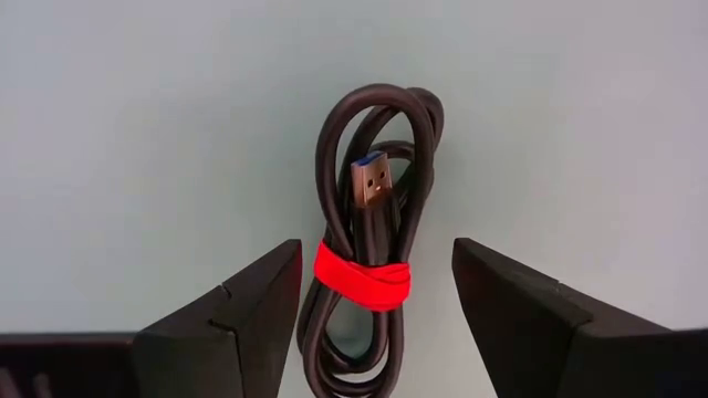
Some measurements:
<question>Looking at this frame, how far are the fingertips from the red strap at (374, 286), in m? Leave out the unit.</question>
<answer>0.009</answer>
